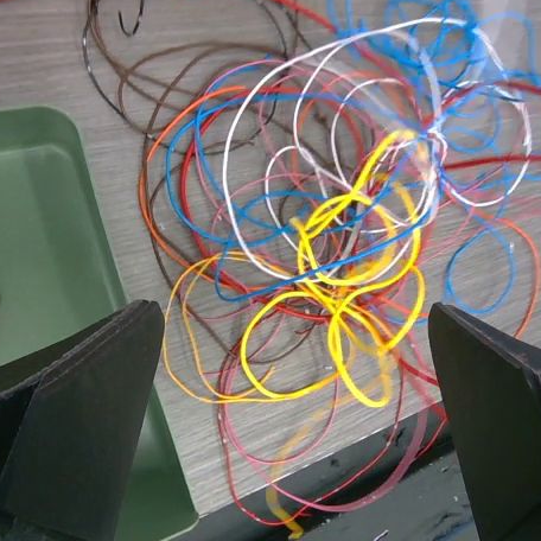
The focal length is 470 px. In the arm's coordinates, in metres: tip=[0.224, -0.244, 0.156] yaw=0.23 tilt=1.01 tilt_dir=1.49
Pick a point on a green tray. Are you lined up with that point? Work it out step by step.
Green tray: pixel (7, 176)
Spot straight below the gripper: (194, 302)
Offset right in the picture ~ -0.097 m
Offset up in the picture ~ 0.066 m
Picture right, in the arm's axes = (cos(yaw), sin(yaw)) = (cos(0.23), sin(0.23)) = (0.974, 0.228)
Picture up, in the arm's axes = (-sin(yaw), cos(yaw)) = (-0.228, 0.974)
Move = offset right * picture right + offset up * picture up = -0.097 * (0.974, 0.228) + 0.066 * (-0.228, 0.974) = (-0.110, 0.042) m
New position = tip + move = (0.224, -0.244) + (-0.110, 0.042) = (0.114, -0.202) m
Length of the move = sqrt((-0.110)**2 + 0.042**2) = 0.118 m
Lined up (within 0.02 m)? 0.118 >= 0.02, so no
